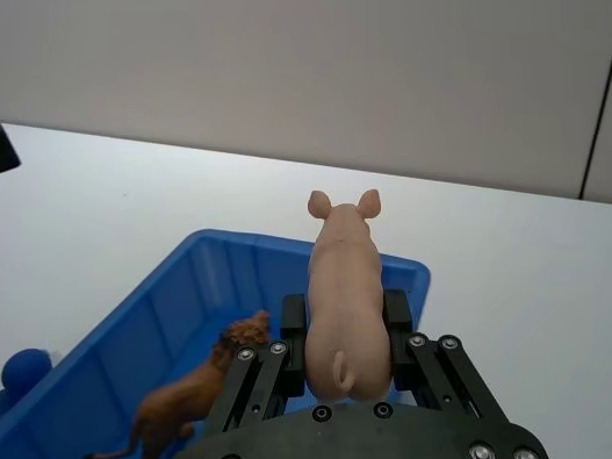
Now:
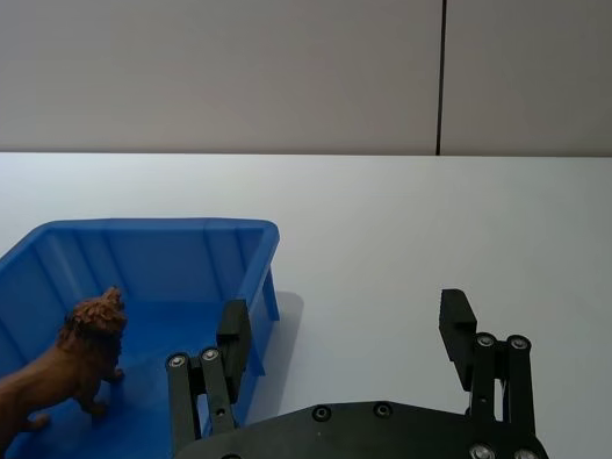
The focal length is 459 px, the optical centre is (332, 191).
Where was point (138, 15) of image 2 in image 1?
[289, 29]
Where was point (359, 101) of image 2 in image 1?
[503, 133]
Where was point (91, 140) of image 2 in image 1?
[226, 142]
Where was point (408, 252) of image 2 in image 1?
[554, 309]
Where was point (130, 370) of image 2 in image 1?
hidden
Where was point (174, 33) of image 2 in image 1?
[321, 48]
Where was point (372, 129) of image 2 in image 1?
[512, 163]
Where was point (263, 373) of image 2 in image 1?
hidden
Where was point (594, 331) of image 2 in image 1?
out of view
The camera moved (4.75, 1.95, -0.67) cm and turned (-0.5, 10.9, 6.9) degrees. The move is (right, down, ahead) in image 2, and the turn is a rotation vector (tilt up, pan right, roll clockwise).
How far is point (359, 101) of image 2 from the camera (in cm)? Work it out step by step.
In image 1: (503, 133)
Lens distortion: small
Corrected for the turn = (503, 133) rotated by (0.5, -10.9, -6.9) degrees = (402, 118)
Disparity in x = 402 - 359 = 43 px
Pixels from centre = 402 - 332 = 70 px
Depth = (focal length * move right - pixels from centre * move ahead) / disparity = (459 * 4.75 - 70 * (-0.67)) / 43 = (2180.25 - (-46.9)) / 43 = 2227.15 / 43 = 51.8 cm
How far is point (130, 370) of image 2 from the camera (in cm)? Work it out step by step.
In image 1: hidden, so can't triangulate
Depth ~ 29.5 cm
